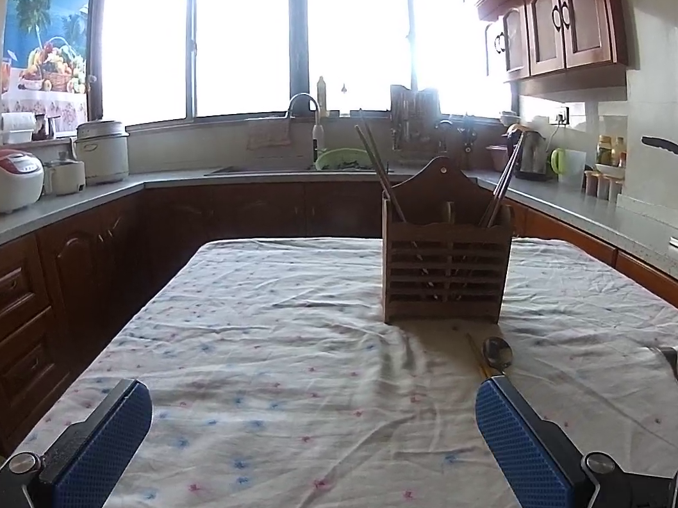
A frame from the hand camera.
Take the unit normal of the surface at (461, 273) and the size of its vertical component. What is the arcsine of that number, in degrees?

3

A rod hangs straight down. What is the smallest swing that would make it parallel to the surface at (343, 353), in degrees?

90

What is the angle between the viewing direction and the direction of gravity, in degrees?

73

